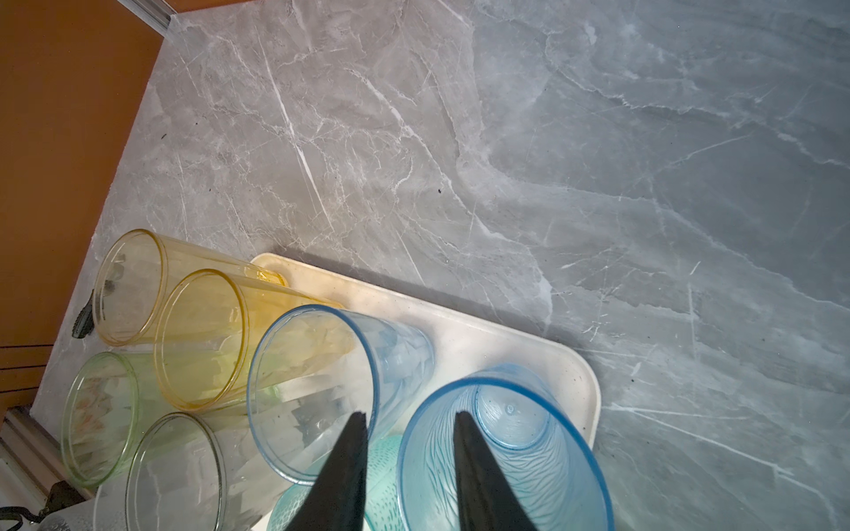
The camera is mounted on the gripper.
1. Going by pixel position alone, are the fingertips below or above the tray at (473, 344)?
Below.
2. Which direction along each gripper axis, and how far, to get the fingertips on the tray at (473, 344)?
5.5 centimeters right, 9.6 centimeters down and 14.1 centimeters forward.
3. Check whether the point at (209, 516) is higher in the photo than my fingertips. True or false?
False.
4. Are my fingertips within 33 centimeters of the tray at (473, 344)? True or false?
True.
